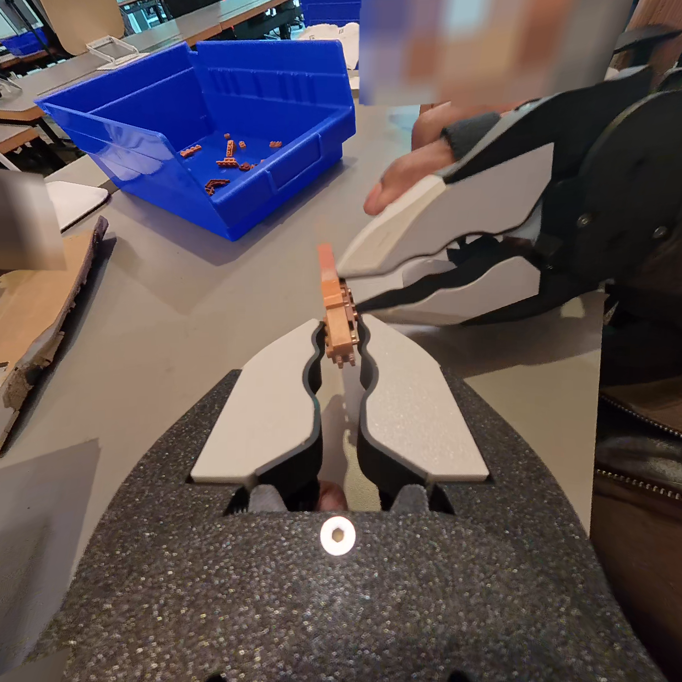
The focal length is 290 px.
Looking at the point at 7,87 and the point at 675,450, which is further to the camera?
the point at 7,87

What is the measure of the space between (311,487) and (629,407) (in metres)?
0.23

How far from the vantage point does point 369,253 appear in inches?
4.85

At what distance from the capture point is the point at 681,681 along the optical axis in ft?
0.41

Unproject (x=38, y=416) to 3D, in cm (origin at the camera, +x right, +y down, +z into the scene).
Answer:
(-21.8, 5.5, 20.6)

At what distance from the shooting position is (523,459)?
66 millimetres

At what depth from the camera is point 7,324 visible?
0.26m

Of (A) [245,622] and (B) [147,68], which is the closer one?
(A) [245,622]

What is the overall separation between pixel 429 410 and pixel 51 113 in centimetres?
50.2

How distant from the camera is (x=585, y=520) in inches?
5.18

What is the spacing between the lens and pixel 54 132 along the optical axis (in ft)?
9.10

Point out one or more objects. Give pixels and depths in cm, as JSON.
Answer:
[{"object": "grey table", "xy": [184, 313], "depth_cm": 24.6}, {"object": "blue bin", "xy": [155, 147], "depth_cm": 22.1}, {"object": "brown brick assembly", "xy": [334, 295], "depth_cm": 12.4}]

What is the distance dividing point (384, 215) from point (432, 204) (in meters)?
0.02

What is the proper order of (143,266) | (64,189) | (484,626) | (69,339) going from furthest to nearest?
(64,189) → (143,266) → (69,339) → (484,626)

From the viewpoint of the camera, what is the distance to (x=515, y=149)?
10.3cm

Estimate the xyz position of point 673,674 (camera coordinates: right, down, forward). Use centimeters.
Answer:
(14.8, 14.9, 12.8)

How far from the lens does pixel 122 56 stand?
1410 millimetres

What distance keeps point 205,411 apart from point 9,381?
0.735 feet
